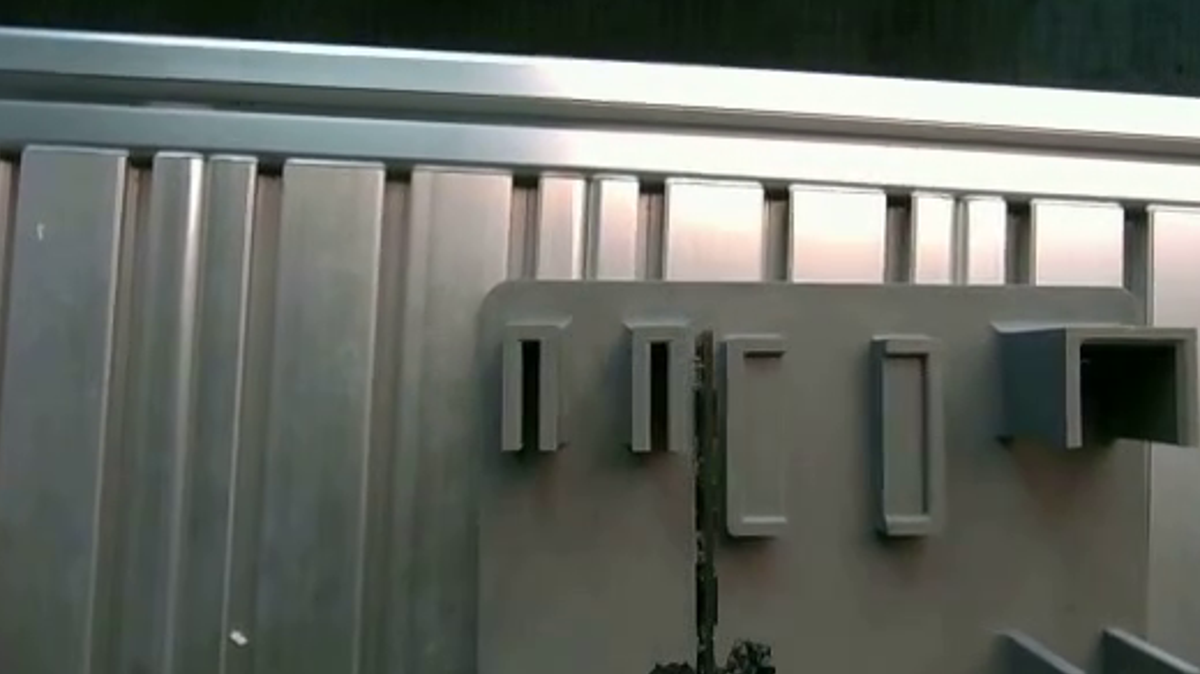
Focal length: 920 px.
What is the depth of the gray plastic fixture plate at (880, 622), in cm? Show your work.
Actual size ≈ 20.7 cm
Edge pixels: (481, 523), (1145, 523)
Apparent size = 1145 - 481 = 664 px
Depth = focal length * actual size / apparent size = 920 * 20.7 / 664 = 28.7 cm
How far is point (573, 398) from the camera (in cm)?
27.6
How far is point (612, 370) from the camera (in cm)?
27.7
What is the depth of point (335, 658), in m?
0.275
